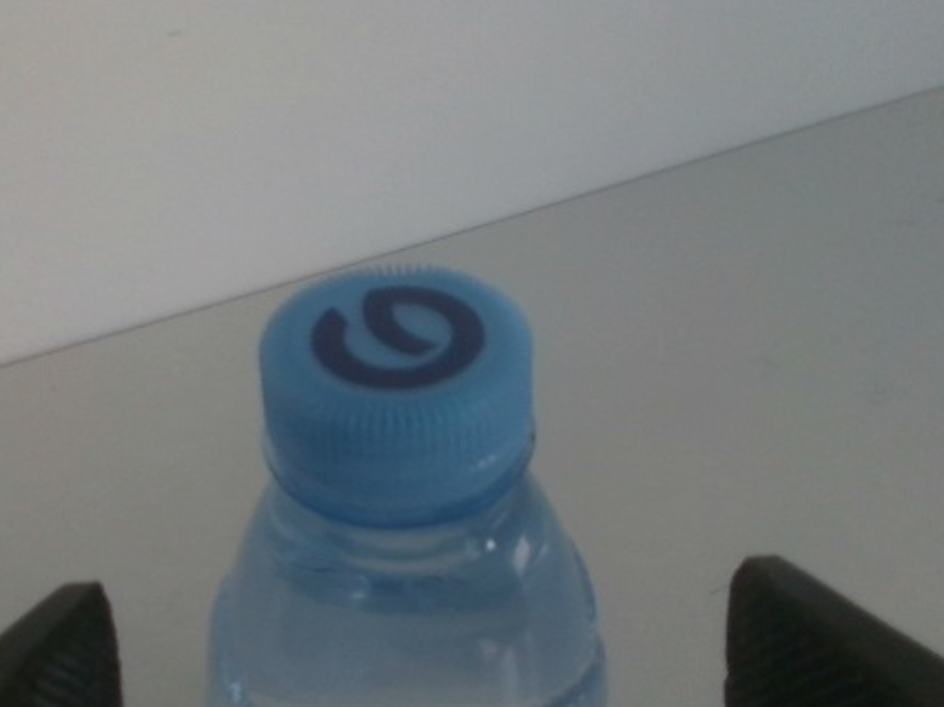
The axial distance from the jaws to the blue cap at (x=399, y=388) is twenty-three centimetres.
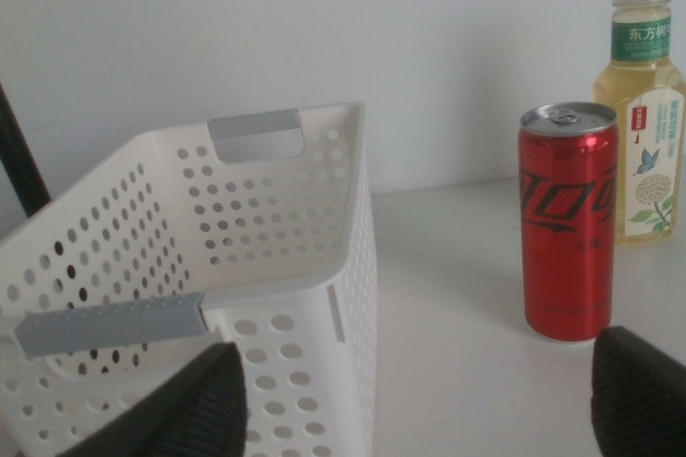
The axial distance from the jaws to the dustbin is thirty-five centimetres.
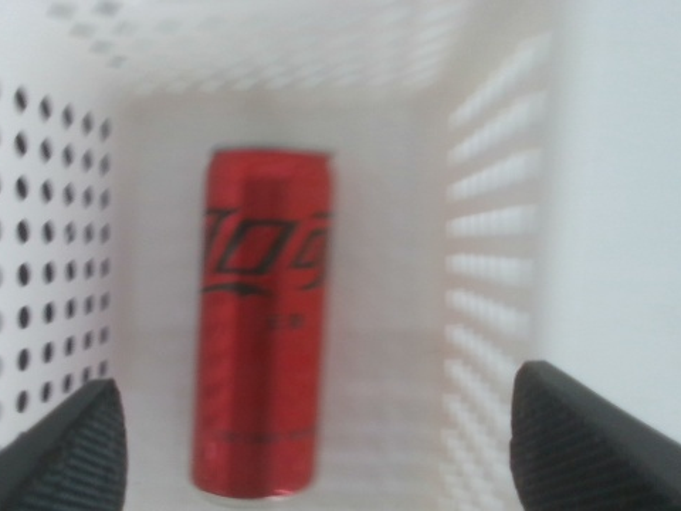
The axial distance from the jaws to the white dustbin is twelve centimetres.
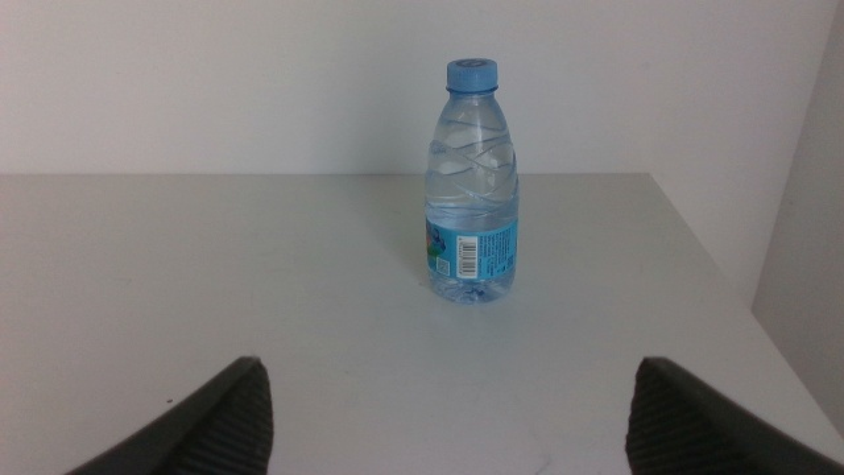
The axial distance from the jaws to the label is twenty-six centimetres.
